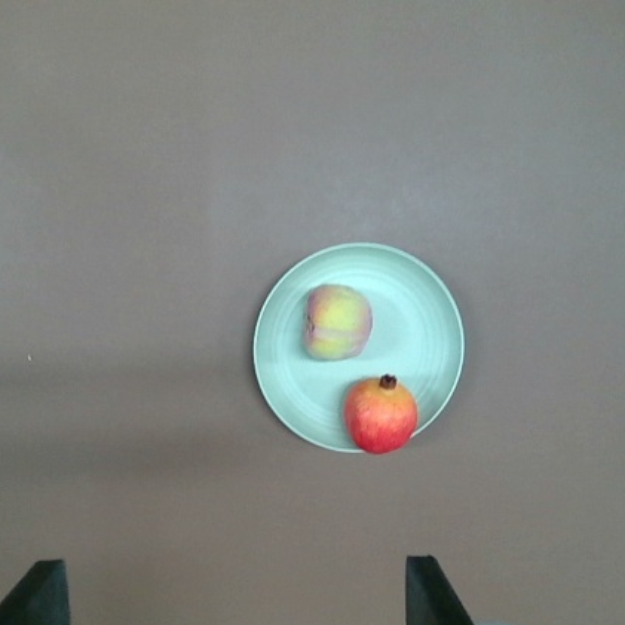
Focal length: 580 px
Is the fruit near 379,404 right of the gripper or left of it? Right, I think.
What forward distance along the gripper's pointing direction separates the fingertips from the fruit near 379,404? Still 16.5 inches.
